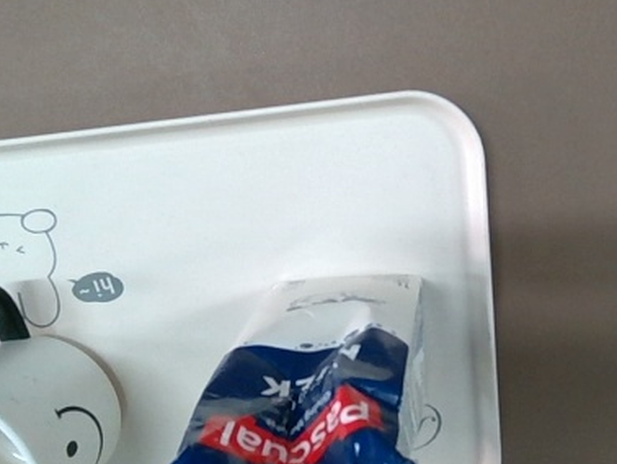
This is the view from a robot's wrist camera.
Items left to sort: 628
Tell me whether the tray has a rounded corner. Yes, the tray's visible corner is rounded.
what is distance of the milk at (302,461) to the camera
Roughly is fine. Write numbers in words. Fifteen centimetres
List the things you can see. I can see a white tray, a blue, red and white Pascual package, and a round white object with a black curved marking, all against a brown surface.
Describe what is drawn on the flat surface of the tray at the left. There is a simple line-drawn cartoon animal with a small grey speech bubble.
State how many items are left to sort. 628 items
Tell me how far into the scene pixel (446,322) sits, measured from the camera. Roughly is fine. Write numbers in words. Thirty-one centimetres
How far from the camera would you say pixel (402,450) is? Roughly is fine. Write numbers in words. Fifteen centimetres
